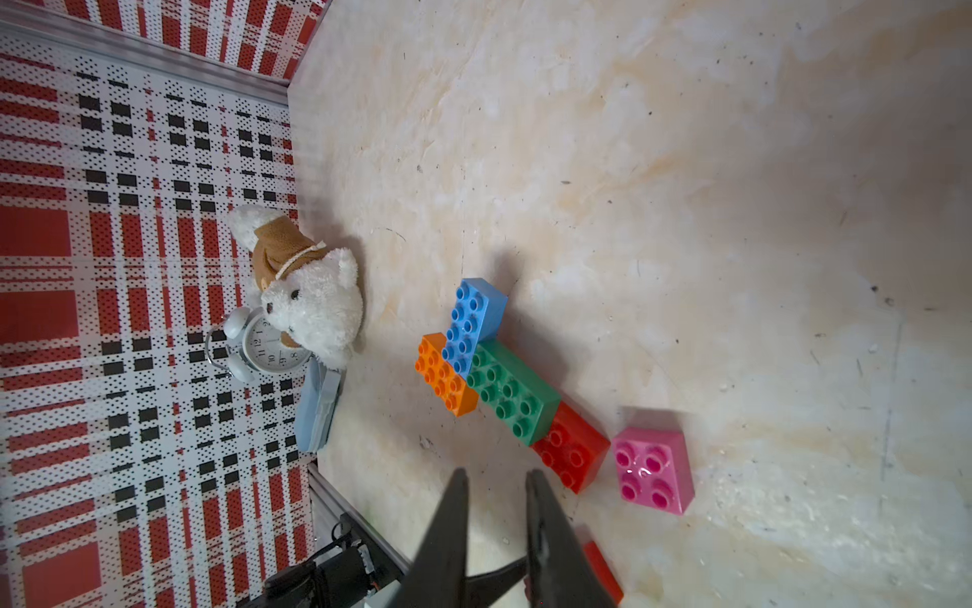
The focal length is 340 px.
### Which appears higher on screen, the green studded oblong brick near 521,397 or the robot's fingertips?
The green studded oblong brick near 521,397

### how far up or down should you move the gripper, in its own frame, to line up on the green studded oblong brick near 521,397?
6.0 centimeters down

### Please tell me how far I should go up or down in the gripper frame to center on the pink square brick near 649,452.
5.5 centimeters down

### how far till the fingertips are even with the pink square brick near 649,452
6.1 centimeters

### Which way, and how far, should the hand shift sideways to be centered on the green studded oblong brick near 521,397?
1.9 centimeters right

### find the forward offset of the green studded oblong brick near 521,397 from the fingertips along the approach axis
10.3 centimeters

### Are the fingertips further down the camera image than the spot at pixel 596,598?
No

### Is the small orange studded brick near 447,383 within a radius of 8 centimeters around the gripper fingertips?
No

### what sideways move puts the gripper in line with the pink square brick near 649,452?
8.1 centimeters right

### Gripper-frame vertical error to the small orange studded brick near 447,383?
8.9 centimeters down

